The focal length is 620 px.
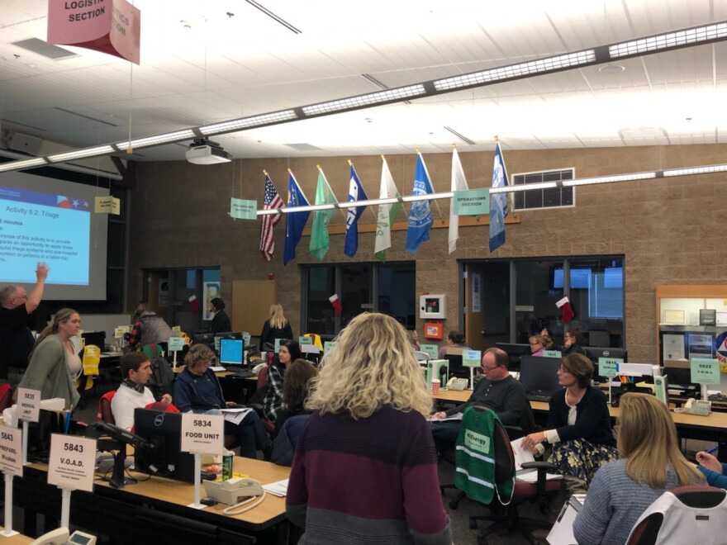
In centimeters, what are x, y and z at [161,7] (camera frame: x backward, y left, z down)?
(-524, 170, -223)

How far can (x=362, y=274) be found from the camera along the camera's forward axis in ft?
40.1

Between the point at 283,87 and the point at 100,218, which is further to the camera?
the point at 100,218

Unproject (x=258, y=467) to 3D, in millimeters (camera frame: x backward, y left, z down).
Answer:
(-3637, 617, 1144)

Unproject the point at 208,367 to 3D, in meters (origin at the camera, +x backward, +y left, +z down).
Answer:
(-5.59, 1.39, 0.85)

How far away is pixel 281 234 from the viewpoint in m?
12.8

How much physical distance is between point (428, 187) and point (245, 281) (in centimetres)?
542

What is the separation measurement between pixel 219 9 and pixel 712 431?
5.41 metres

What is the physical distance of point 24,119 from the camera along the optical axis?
10.2 m

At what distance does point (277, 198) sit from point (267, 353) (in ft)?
10.3

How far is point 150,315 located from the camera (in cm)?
977

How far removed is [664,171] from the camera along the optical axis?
25.0ft

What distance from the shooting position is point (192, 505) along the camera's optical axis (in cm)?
292

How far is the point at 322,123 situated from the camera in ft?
29.0

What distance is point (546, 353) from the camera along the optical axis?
7168 millimetres

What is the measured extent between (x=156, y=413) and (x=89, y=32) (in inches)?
91.8

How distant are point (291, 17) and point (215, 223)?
875cm

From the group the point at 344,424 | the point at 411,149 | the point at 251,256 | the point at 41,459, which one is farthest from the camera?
the point at 251,256

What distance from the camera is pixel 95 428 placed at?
3.27m

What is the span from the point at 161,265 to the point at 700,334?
1093cm

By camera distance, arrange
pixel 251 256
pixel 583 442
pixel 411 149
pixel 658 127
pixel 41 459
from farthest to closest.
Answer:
pixel 251 256
pixel 411 149
pixel 658 127
pixel 583 442
pixel 41 459

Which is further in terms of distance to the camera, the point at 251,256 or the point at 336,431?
the point at 251,256
